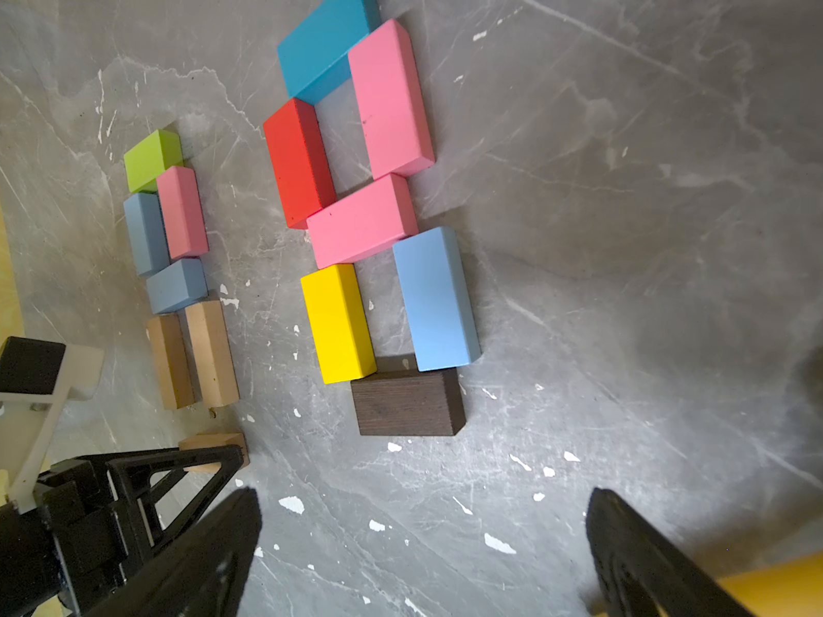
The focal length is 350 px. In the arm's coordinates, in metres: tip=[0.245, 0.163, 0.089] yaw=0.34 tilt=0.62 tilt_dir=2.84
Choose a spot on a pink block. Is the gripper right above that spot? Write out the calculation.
Pink block: at (382, 58)
Where the gripper would land: (504, 407)
Offset right in the picture ~ -0.057 m
Offset up in the picture ~ 0.152 m
Picture right, in the arm's axes = (cos(yaw), sin(yaw)) = (cos(0.34), sin(0.34)) = (0.943, 0.333)
Picture up, in the arm's axes = (-sin(yaw), cos(yaw)) = (-0.333, 0.943)
Move = offset right * picture right + offset up * picture up = -0.057 * (0.943, 0.333) + 0.152 * (-0.333, 0.943) = (-0.104, 0.124) m
Goal = tip + move = (0.245, 0.163) + (-0.104, 0.124) = (0.141, 0.287) m
Length of the move = sqrt((-0.104)**2 + 0.124**2) = 0.162 m
Lined up (within 0.02 m)? 0.162 >= 0.02, so no
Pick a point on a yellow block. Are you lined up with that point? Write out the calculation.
Yellow block: at (331, 290)
Where the gripper would land: (504, 407)
Offset right in the picture ~ -0.093 m
Offset up in the picture ~ 0.050 m
Picture right, in the arm's axes = (cos(yaw), sin(yaw)) = (cos(0.34), sin(0.34)) = (0.943, 0.333)
Picture up, in the arm's axes = (-sin(yaw), cos(yaw)) = (-0.333, 0.943)
Move = offset right * picture right + offset up * picture up = -0.093 * (0.943, 0.333) + 0.050 * (-0.333, 0.943) = (-0.104, 0.016) m
Goal = tip + move = (0.245, 0.163) + (-0.104, 0.016) = (0.141, 0.179) m
Length of the move = sqrt((-0.104)**2 + 0.016**2) = 0.105 m
Lined up (within 0.02 m)? 0.105 >= 0.02, so no
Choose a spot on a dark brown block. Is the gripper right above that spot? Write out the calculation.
Dark brown block: at (406, 403)
Where the gripper would land: (504, 407)
Offset right in the picture ~ -0.046 m
Offset up in the picture ~ -0.003 m
Picture right, in the arm's axes = (cos(yaw), sin(yaw)) = (cos(0.34), sin(0.34)) = (0.943, 0.333)
Picture up, in the arm's axes = (-sin(yaw), cos(yaw)) = (-0.333, 0.943)
Move = offset right * picture right + offset up * picture up = -0.046 * (0.943, 0.333) + (-0.003) * (-0.333, 0.943) = (-0.042, -0.018) m
Goal = tip + move = (0.245, 0.163) + (-0.042, -0.018) = (0.203, 0.145) m
Length of the move = sqrt((-0.042)**2 + (-0.018)**2) = 0.046 m
Lined up (within 0.02 m)? 0.046 >= 0.02, so no
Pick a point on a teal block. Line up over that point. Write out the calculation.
Teal block: at (314, 50)
Where the gripper would land: (504, 407)
Offset right in the picture ~ -0.099 m
Offset up in the picture ~ 0.166 m
Picture right, in the arm's axes = (cos(yaw), sin(yaw)) = (cos(0.34), sin(0.34)) = (0.943, 0.333)
Picture up, in the arm's axes = (-sin(yaw), cos(yaw)) = (-0.333, 0.943)
Move = offset right * picture right + offset up * picture up = -0.099 * (0.943, 0.333) + 0.166 * (-0.333, 0.943) = (-0.149, 0.124) m
Goal = tip + move = (0.245, 0.163) + (-0.149, 0.124) = (0.096, 0.287) m
Length of the move = sqrt((-0.149)**2 + 0.124**2) = 0.194 m
Lined up already (within 0.02 m)? 0.194 >= 0.02, so no
